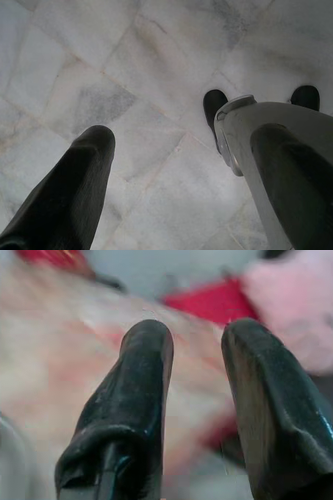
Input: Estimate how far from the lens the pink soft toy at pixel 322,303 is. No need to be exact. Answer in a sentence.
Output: The estimated depth of the pink soft toy at pixel 322,303 from the camera is 824 millimeters.
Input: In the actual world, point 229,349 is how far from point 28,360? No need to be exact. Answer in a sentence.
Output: The straight-line distance between point 229,349 and point 28,360 is 345 millimeters.
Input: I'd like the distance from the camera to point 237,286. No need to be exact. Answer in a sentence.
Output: Measured from the camera, point 237,286 is 959 millimeters away.
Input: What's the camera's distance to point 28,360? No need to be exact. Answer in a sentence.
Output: Along the camera's viewing axis, point 28,360 is 381 millimeters out.
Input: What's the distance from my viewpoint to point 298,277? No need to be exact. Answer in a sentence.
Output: The camera's distance to point 298,277 comes out to 831 millimeters.
